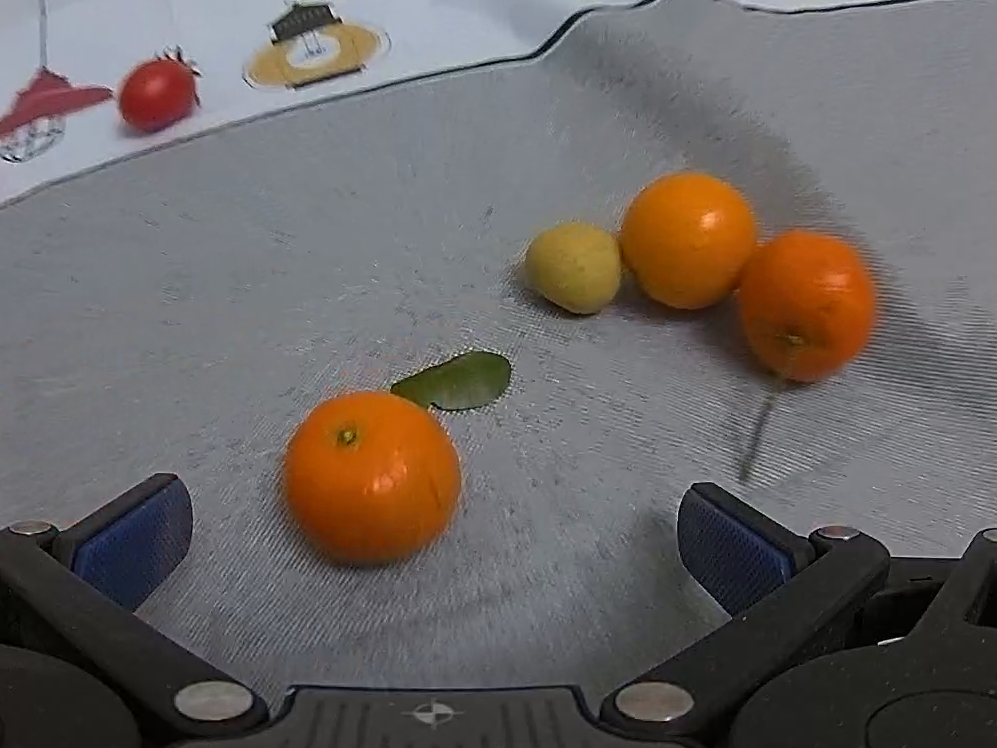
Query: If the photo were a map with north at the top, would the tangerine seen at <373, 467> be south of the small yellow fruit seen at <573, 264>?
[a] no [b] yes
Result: b
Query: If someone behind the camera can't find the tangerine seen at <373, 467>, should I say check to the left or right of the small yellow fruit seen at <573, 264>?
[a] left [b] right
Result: a
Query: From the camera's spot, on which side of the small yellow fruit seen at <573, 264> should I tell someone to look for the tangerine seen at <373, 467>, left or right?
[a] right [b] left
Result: b
